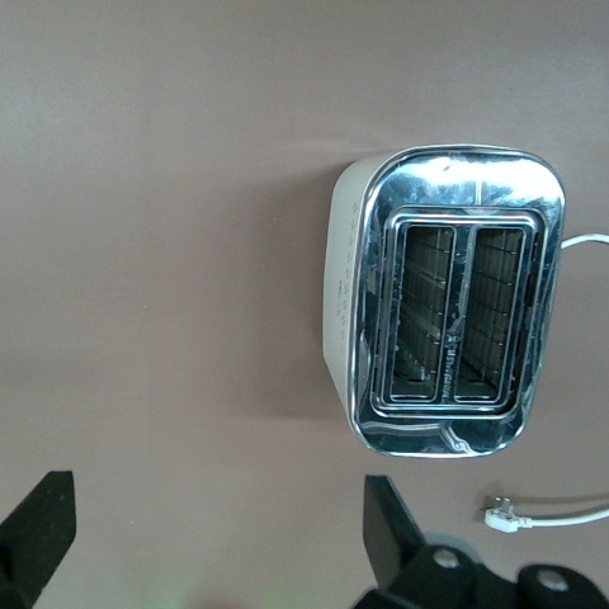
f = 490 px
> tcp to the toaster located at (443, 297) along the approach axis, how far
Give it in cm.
22.6 cm
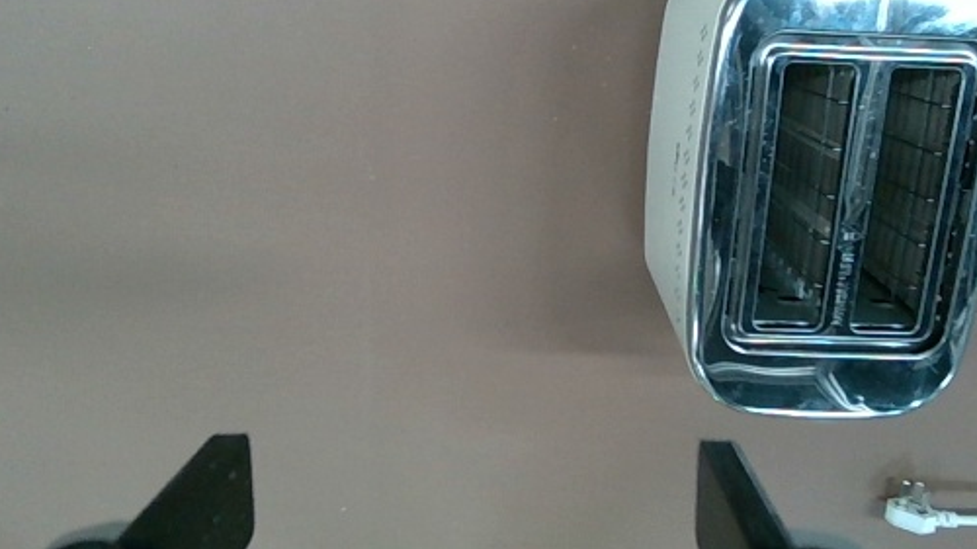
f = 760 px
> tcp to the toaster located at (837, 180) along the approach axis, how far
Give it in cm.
22.7 cm
